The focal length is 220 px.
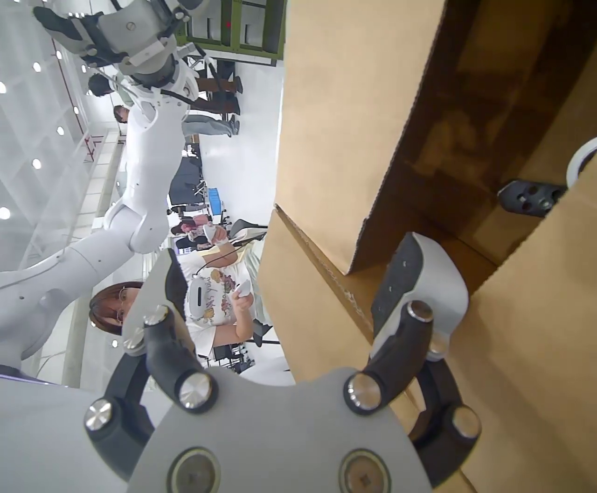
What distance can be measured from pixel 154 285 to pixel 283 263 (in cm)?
15.2

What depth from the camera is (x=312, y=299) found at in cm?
19.7

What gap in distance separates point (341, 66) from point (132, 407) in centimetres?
17.8

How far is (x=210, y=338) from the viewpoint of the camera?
91.6 cm

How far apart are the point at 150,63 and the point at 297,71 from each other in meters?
0.195

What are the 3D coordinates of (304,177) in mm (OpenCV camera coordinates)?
(13, -52, 189)

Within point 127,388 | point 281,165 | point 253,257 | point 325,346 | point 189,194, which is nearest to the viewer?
point 127,388

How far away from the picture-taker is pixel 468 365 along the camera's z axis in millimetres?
86

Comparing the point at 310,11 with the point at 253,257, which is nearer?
the point at 310,11

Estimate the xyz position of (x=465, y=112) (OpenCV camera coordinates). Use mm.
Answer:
(164, -116, 189)

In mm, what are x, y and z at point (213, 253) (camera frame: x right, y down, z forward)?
(-379, 77, 1124)

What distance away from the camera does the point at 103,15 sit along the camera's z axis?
0.609ft

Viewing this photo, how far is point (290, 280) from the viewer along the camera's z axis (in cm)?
22.7

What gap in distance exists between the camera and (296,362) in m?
0.227

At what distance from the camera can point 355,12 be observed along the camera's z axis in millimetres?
103

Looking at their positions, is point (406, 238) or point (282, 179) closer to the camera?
point (406, 238)

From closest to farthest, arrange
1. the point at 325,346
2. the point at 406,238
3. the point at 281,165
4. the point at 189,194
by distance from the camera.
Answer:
the point at 406,238 < the point at 325,346 < the point at 281,165 < the point at 189,194

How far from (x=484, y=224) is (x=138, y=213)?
0.541m

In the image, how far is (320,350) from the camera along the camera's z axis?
191 millimetres

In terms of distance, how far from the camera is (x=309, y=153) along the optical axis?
17.3 cm

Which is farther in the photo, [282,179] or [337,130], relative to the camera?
[282,179]

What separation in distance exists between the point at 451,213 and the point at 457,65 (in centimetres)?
13.8

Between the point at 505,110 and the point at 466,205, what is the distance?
0.086 meters
